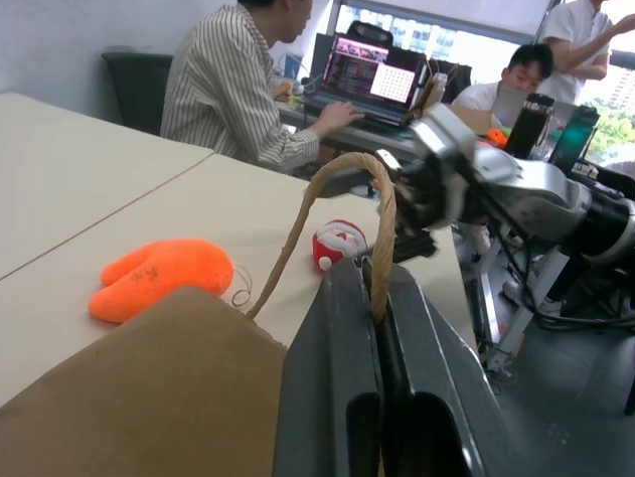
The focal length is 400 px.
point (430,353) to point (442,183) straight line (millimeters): 264
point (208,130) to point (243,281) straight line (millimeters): 761
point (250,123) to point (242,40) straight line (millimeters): 194
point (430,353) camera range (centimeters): 6.3
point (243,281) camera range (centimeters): 39.5
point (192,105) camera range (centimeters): 98.3
